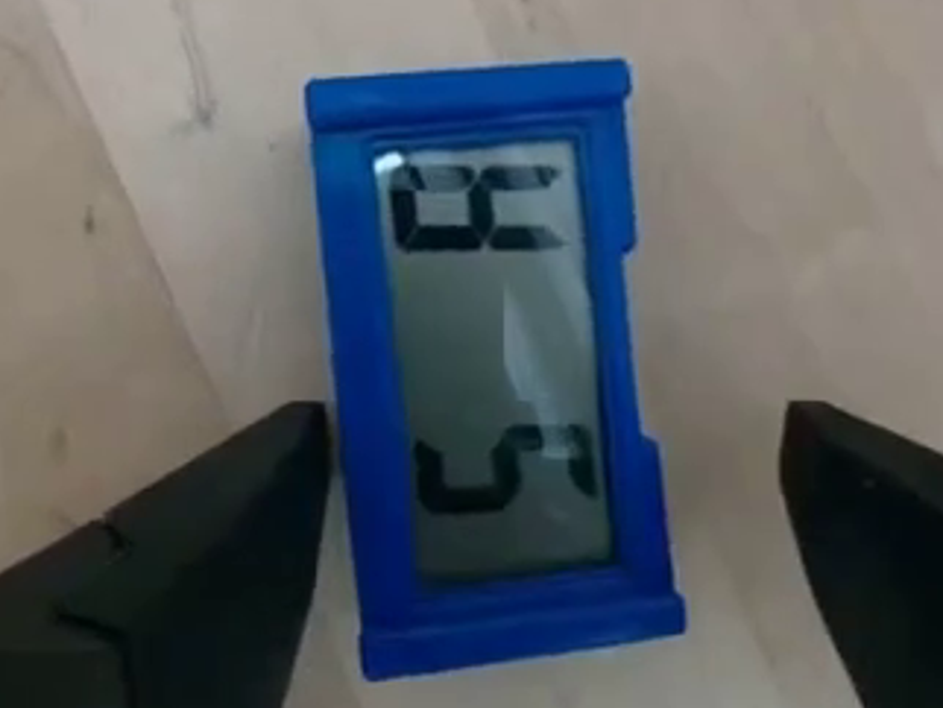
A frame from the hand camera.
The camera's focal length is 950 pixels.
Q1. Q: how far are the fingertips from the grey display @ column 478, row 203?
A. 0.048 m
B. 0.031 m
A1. B

